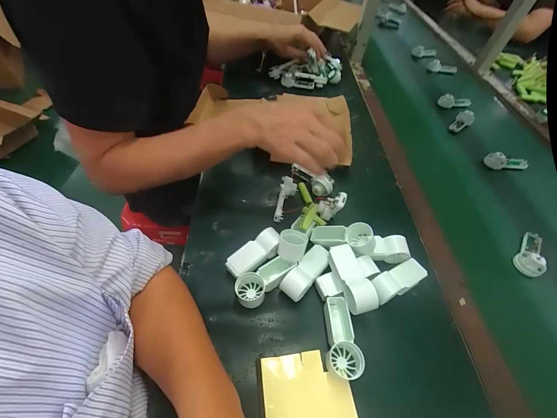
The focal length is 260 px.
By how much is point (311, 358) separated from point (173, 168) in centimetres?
31.7

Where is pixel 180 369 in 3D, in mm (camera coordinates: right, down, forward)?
(-94, 154, 253)

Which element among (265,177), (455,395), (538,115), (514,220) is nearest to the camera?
(455,395)

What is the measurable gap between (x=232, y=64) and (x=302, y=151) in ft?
1.824

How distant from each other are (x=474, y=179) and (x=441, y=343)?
17.17 inches

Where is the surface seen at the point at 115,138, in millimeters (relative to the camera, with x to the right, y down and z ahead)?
(-221, -96, 357)

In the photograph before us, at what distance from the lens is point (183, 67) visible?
46.1 cm

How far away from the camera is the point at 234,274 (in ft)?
1.222

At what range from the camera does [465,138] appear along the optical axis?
26.59 inches

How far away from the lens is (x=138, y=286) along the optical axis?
29.4cm

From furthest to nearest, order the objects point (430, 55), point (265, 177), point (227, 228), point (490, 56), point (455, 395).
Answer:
point (430, 55) > point (490, 56) > point (265, 177) > point (227, 228) > point (455, 395)

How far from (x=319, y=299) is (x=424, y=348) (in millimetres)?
151

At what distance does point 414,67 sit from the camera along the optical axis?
38.33 inches

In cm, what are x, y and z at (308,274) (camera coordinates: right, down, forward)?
(4.3, 9.4, 37.5)

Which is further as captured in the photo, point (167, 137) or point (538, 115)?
point (538, 115)

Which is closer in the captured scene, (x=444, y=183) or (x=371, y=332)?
(x=371, y=332)

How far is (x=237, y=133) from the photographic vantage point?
0.363m

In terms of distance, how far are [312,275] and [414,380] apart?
18.0 centimetres

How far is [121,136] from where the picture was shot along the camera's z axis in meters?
0.362

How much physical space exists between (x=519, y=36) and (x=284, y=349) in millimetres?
1546

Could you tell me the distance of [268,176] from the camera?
1.730 feet

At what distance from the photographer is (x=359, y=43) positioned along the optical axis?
33.91 inches

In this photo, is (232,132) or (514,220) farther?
(514,220)
